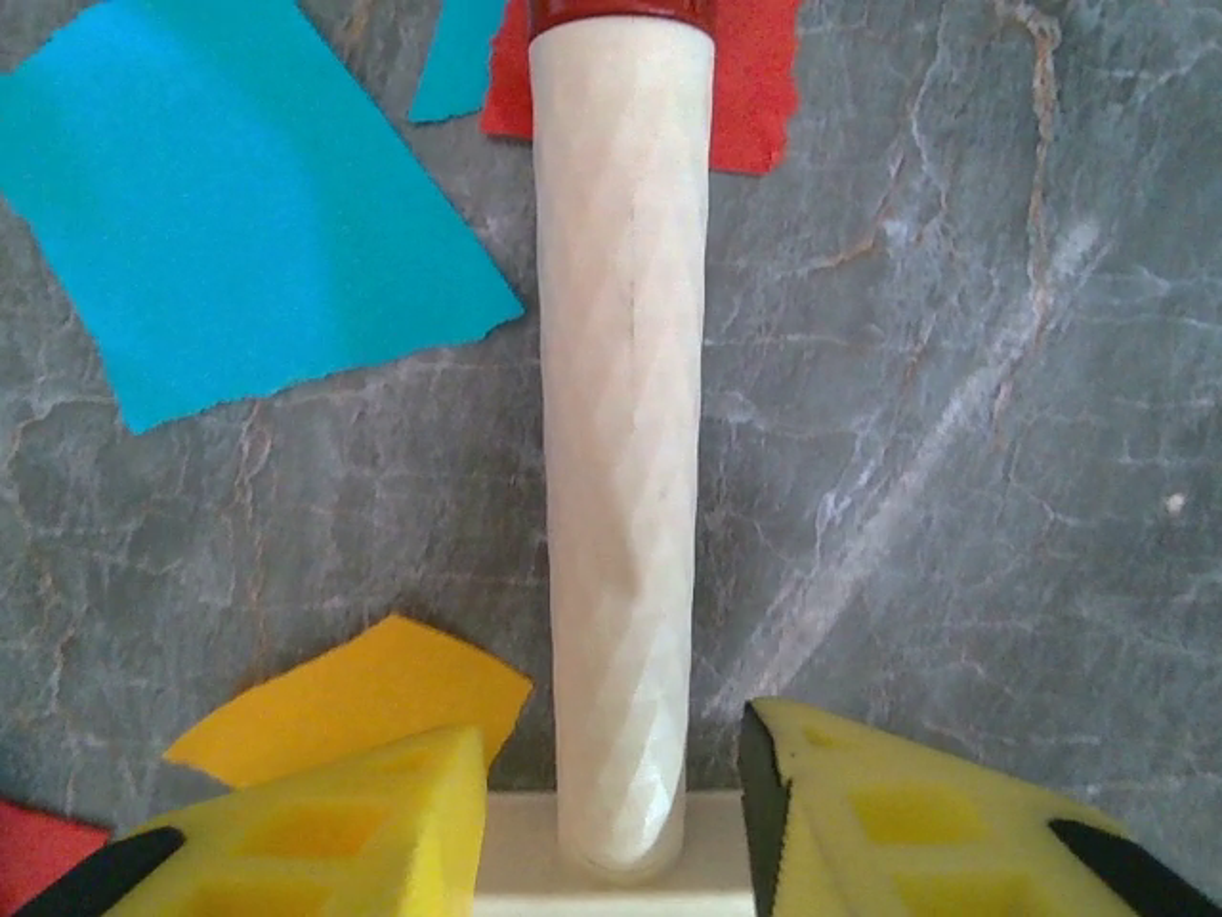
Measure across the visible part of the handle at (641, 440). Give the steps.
True span ≈ 2.0 cm
Edge pixels: (545, 440), (695, 440)
Span in the image = 695 - 545 = 150 px
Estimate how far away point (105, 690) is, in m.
0.124
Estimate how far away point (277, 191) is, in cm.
10.8
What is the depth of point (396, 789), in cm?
6.8
